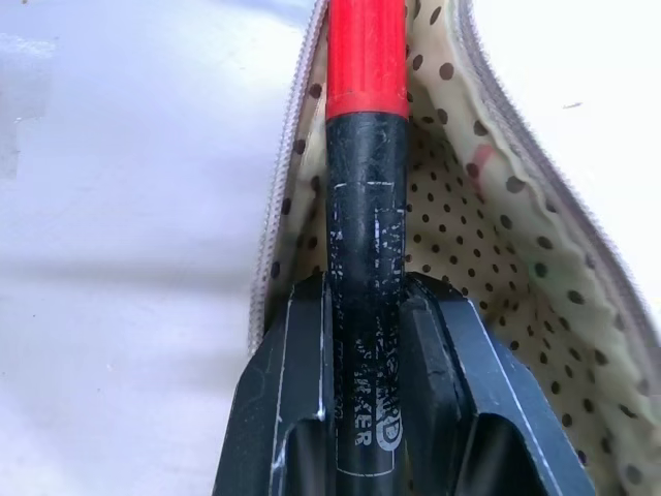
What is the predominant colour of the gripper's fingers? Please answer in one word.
Black
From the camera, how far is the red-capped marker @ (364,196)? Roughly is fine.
Approximately 8 centimeters
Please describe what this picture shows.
A gripper holds a black marker with a red end above an open zippered pouch that has a spotted lining, resting on a pale surface.
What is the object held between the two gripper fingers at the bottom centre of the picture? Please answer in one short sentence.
It is a marker.
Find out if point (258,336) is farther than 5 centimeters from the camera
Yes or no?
Yes
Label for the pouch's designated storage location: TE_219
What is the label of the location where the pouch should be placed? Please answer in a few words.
TE_219
